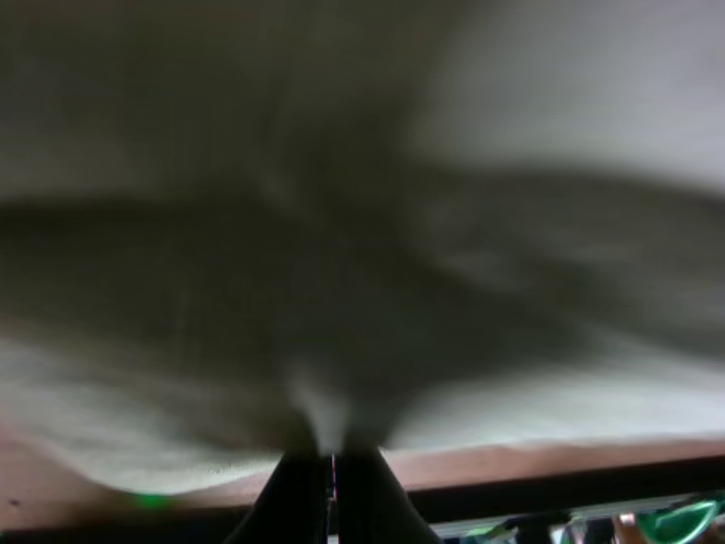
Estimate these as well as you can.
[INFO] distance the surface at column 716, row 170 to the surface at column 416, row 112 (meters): 0.07
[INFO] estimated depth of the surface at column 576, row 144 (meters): 0.09
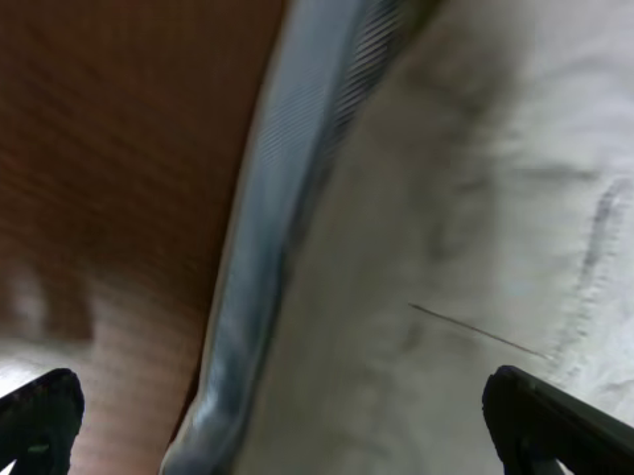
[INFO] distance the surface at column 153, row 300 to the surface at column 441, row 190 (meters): 0.10
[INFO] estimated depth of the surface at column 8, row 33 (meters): 0.08
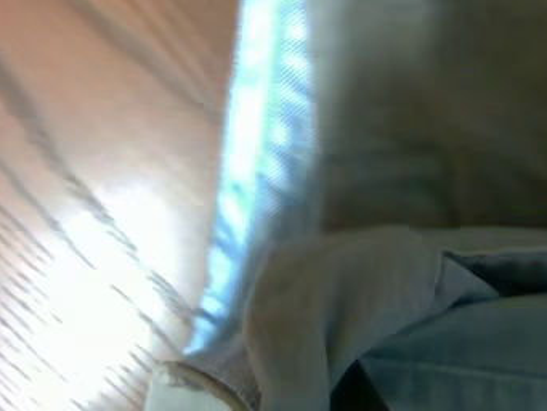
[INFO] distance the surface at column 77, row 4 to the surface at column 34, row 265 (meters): 0.11
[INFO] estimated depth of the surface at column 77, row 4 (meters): 0.21
